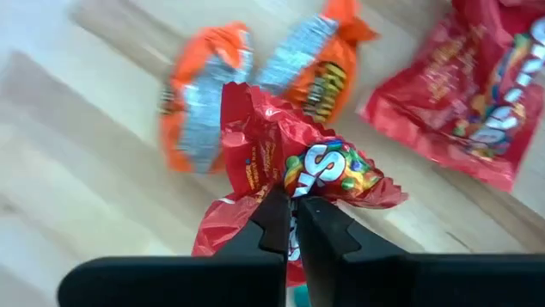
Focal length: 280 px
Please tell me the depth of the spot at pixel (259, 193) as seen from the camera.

0.104 m.

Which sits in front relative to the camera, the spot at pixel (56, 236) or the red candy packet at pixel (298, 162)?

The red candy packet at pixel (298, 162).

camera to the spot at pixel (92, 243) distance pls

0.167 m.

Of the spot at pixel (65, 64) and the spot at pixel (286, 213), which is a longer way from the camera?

The spot at pixel (65, 64).

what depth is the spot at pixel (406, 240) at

0.136 m.

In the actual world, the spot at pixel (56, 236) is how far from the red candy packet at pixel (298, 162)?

0.169 m.

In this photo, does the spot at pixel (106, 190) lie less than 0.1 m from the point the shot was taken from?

No.

